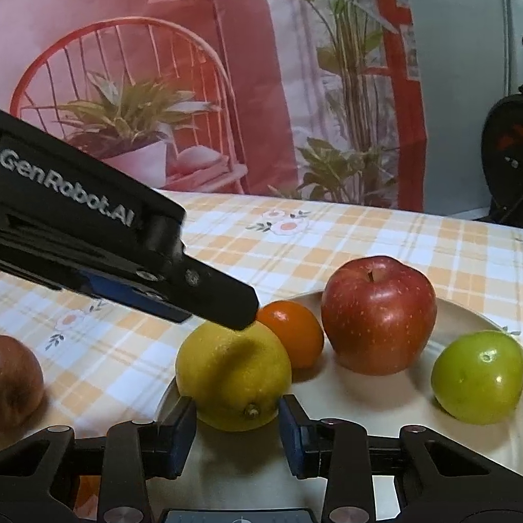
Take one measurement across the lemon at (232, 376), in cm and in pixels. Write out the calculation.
Physical size ≈ 5.0 cm
Endpoints: (176, 377), (291, 376)
Size in pixels = √((291 - 176)² + (377 - 376)²) = 115 px
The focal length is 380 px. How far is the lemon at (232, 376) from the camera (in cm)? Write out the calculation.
Depth = focal length · physical size / size in pixels = 380 · 5.0 / 115 = 16.5 cm
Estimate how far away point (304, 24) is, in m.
0.590
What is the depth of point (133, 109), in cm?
58.0
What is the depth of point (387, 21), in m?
0.625
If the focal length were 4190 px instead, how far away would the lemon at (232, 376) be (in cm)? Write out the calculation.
Depth = focal length · physical size / size in pixels = 4190 · 5.0 / 115 = 182.2 cm
